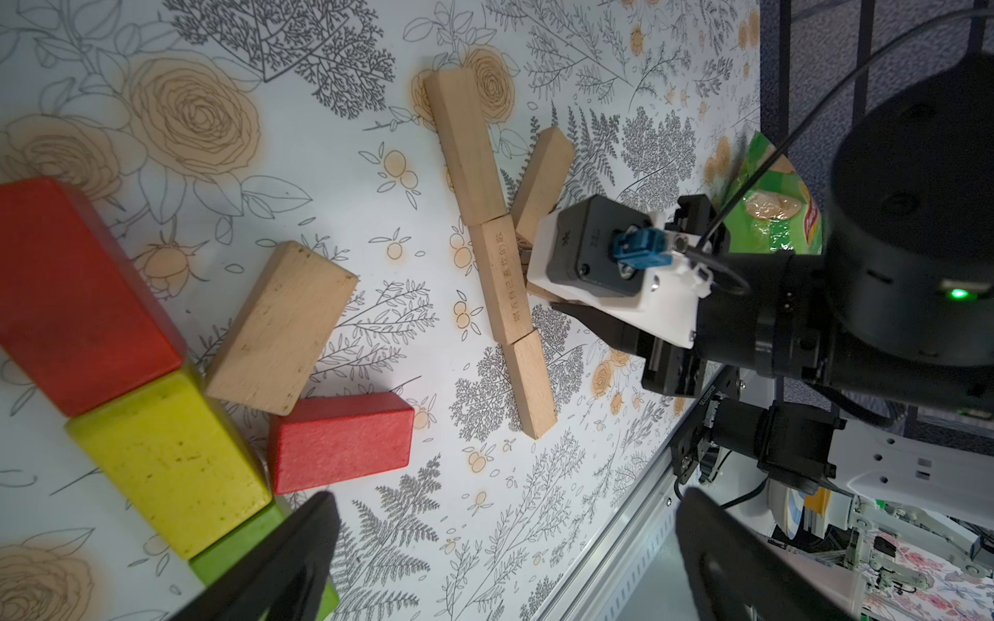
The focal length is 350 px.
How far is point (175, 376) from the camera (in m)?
0.12
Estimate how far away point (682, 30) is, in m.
0.34
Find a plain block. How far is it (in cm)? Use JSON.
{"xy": [260, 369], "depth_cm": 13.0}
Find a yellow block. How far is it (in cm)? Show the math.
Pixel: (160, 438)
Opposite edges: (126, 393), (225, 533)
Size in pixels = √((225 - 126)² + (533 - 393)²) = 171 px
Real size ≈ 5.8 cm
Depth = focal length × real size / size in pixels = 350 × 5.8 / 171 = 11.9 cm
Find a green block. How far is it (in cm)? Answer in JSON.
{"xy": [233, 546], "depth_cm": 13.1}
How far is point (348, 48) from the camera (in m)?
0.16
